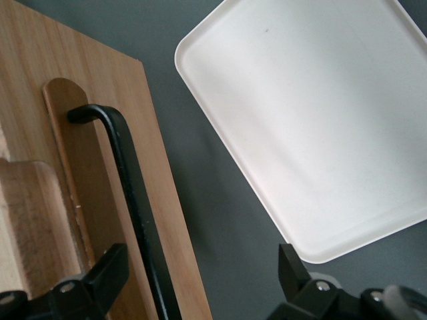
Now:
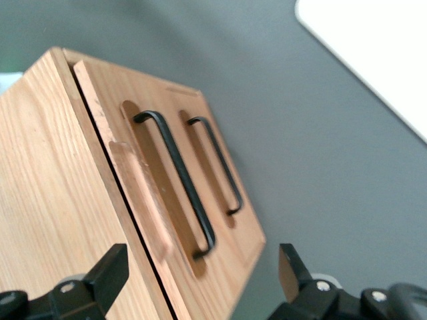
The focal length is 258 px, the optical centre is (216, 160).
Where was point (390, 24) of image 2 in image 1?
[264, 96]
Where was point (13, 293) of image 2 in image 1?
on the gripper
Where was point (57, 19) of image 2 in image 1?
out of view
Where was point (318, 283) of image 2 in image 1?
on the gripper
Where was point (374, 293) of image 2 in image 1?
on the gripper
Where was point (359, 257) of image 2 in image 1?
out of view
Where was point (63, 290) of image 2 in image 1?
on the gripper
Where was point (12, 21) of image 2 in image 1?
out of view
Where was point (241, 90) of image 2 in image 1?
hidden
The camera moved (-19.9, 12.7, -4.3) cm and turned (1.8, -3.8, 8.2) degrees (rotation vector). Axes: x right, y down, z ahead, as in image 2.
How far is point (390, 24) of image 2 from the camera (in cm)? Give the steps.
Same point in image 1: (264, 96)
Lens distortion: small
Corrected for the turn = (264, 96) rotated by (-1.8, 3.8, -8.2) degrees = (272, 96)
Shift in x = 272 - 390 = -118 px
Pixels from centre = 272 - 216 = 56 px
Depth = (focal length × move right - pixels from centre × move ahead) / shift = (258 × (-19.9) - 56 × (-4.3)) / (-118) = (-5134.2 - (-240.8)) / (-118) = -4893.4 / (-118) = 41.5 cm
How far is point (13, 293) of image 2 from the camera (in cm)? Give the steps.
Same point in image 1: it moves with the camera, so can't triangulate
Depth by eye ≈ 9.7 cm
